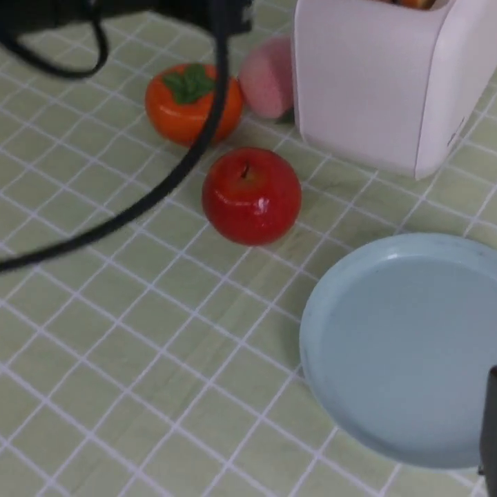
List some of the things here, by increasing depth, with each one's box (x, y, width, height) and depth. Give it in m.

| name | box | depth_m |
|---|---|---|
| red apple | [202, 148, 100, 98] | 0.481 |
| orange persimmon | [145, 63, 99, 83] | 0.568 |

